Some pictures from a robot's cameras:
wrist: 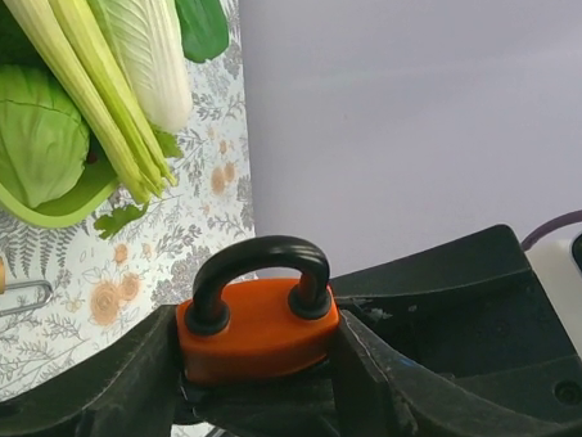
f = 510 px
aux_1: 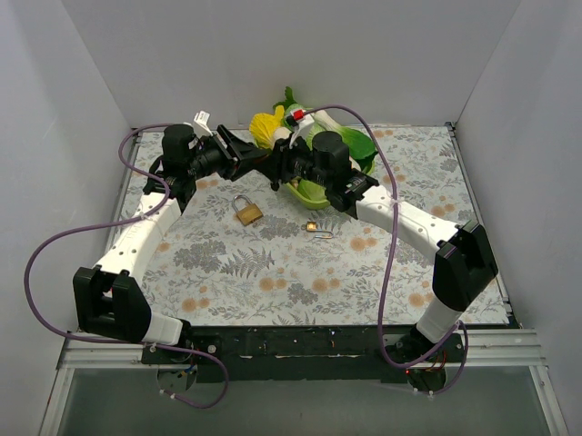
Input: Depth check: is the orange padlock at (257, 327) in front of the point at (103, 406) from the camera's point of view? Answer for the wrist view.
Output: nope
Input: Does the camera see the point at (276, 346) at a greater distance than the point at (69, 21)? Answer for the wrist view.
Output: nope
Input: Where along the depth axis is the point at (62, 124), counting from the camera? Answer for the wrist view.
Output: 12.8 inches
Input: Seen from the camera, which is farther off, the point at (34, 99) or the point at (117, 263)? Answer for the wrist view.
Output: the point at (117, 263)
